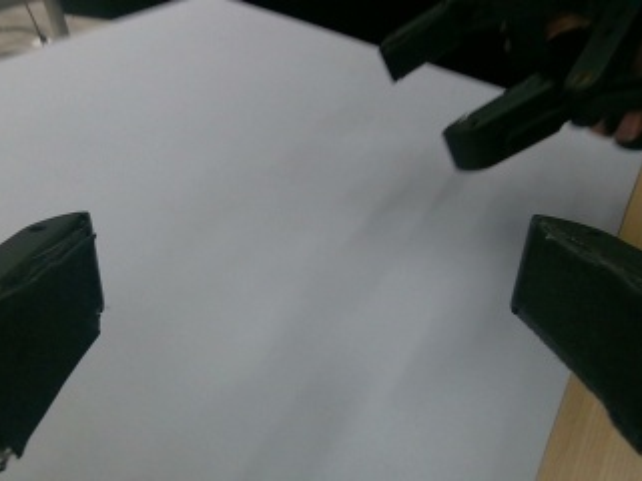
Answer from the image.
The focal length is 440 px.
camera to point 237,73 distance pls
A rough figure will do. Along the camera's viewing axis, point 237,73 is 394 millimetres out.
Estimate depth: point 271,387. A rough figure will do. Point 271,387 lies at roughly 192 millimetres from the camera.
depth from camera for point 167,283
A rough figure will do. The scene depth at point 167,283 is 224 millimetres.
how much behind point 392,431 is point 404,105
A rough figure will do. Subtracting the depth of point 392,431 from that of point 404,105 gives 196 millimetres.
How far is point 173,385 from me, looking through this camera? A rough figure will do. The range from the camera to point 173,385 is 186 millimetres.
